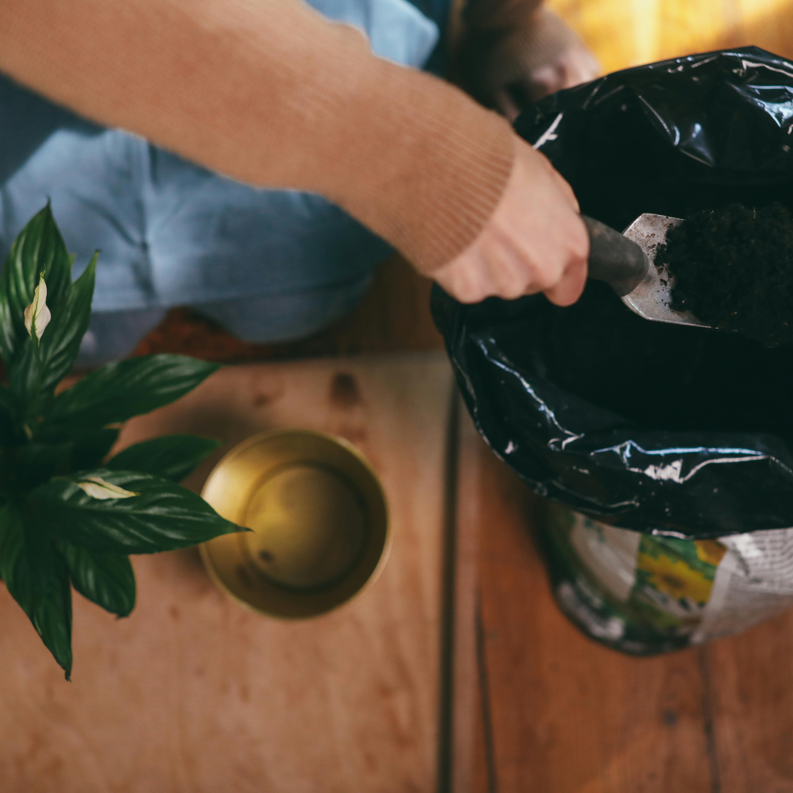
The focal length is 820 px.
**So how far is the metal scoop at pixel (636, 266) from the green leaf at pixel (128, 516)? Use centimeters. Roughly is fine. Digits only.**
32

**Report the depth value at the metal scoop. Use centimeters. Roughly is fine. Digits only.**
49

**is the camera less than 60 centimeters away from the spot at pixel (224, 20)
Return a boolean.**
true

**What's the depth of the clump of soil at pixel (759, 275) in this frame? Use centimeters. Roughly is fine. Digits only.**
46

